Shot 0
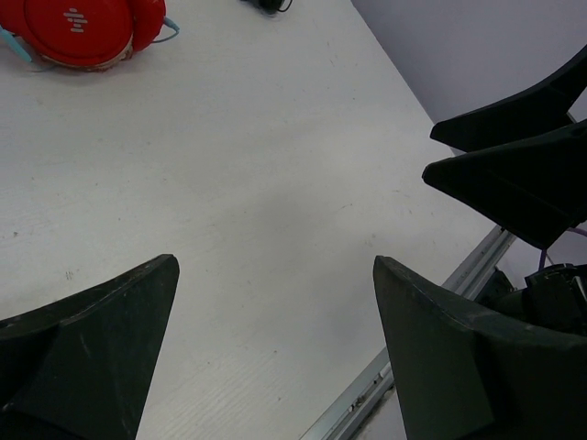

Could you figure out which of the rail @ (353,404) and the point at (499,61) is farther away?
the point at (499,61)

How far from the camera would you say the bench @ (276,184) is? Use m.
0.399 meters

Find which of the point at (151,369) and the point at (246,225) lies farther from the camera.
the point at (246,225)

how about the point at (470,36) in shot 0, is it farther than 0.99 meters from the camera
no

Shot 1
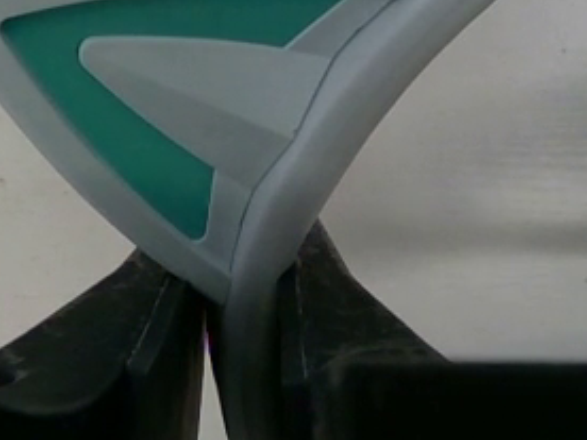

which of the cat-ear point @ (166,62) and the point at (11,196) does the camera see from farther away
the point at (11,196)

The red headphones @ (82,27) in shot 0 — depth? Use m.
0.285 meters

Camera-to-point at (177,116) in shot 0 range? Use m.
0.363 meters

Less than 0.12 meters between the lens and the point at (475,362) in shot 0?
yes

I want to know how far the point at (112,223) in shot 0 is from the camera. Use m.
0.287 meters

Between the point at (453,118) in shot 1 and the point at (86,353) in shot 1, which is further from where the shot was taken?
the point at (453,118) in shot 1

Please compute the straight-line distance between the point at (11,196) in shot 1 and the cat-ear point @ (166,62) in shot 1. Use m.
0.260 meters

